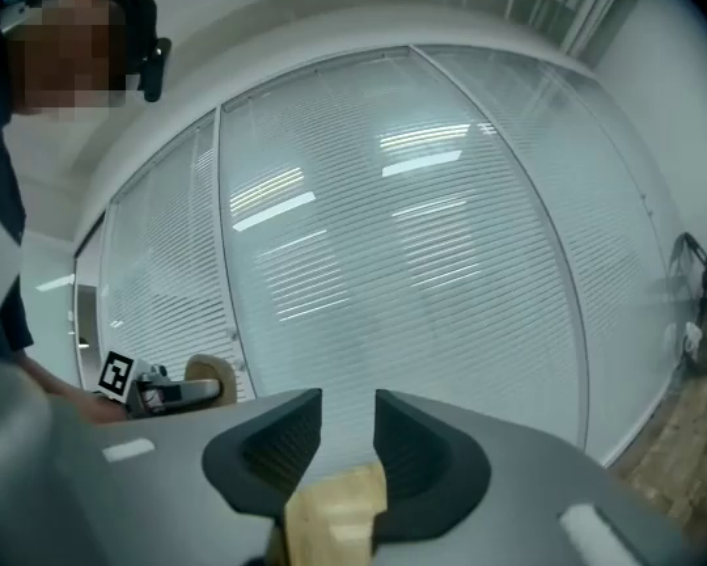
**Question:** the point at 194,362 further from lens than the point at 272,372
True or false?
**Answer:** false

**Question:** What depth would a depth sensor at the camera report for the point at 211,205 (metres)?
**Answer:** The camera is 0.67 meters from the point at 211,205.

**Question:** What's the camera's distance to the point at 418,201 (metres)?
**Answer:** 0.57 meters.

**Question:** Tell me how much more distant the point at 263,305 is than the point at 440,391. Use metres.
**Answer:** Approximately 0.09 meters.

